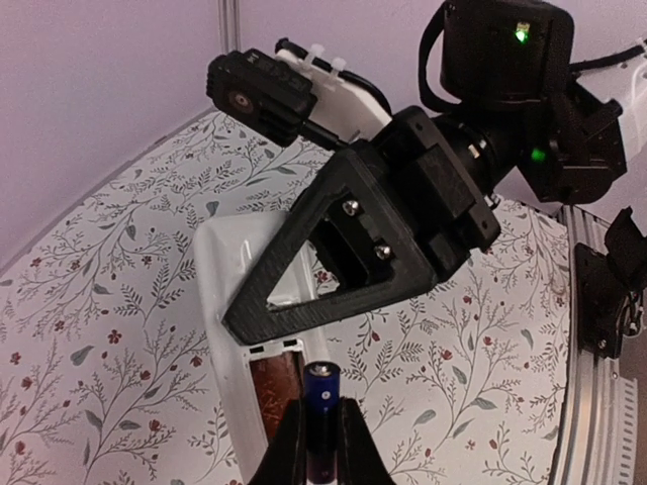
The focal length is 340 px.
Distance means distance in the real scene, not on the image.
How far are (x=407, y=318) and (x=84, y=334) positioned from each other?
0.36 meters

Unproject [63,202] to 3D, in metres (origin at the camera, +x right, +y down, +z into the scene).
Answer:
(-0.408, -0.055, 0.442)

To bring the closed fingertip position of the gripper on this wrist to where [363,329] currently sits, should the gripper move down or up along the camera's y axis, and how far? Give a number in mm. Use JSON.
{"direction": "down", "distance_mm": 44}

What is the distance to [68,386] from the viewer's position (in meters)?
0.27

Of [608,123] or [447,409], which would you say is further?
[447,409]

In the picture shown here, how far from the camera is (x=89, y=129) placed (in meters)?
0.45

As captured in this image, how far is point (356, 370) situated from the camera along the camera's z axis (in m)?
0.32

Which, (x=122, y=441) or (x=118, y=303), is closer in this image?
(x=122, y=441)

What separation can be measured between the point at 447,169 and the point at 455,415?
273mm

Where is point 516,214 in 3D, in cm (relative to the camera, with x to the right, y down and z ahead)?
(31.8, -3.7, 50.0)

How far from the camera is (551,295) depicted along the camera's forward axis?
0.39m

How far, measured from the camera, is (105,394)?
272 mm

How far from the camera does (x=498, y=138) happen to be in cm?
16.9

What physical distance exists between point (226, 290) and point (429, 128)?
0.10 m

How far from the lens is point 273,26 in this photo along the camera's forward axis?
593mm

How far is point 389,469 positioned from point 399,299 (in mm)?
221

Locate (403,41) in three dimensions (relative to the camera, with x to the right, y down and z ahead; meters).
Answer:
(0.140, -0.330, 0.508)

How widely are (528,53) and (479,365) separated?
308 mm

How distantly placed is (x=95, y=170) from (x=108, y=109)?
10.3cm

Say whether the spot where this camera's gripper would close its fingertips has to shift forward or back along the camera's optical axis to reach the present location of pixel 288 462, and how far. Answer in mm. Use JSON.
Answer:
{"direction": "back", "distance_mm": 30}

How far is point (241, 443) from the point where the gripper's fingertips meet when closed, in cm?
5.0

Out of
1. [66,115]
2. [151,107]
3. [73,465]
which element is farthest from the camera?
[151,107]

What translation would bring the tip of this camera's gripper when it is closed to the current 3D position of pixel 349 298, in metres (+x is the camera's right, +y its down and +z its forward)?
(0.010, -0.030, 0.035)

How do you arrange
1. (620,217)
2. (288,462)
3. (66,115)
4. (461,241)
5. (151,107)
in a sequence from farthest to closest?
1. (151,107)
2. (66,115)
3. (620,217)
4. (461,241)
5. (288,462)

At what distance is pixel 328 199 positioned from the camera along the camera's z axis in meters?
0.13

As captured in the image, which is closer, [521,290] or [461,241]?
[461,241]

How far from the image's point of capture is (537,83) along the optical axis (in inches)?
5.42
